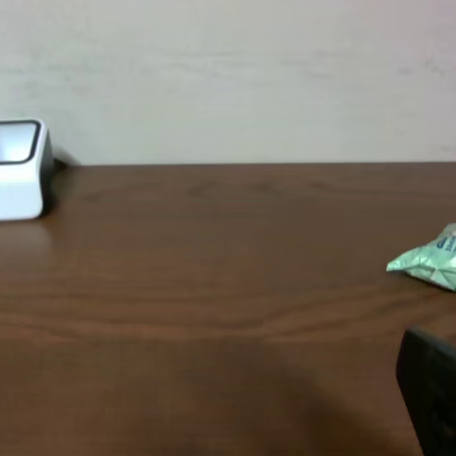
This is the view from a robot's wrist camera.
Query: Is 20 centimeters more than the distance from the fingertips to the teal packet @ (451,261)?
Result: No.
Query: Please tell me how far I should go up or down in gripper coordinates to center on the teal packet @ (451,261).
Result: 10.0 centimeters down.
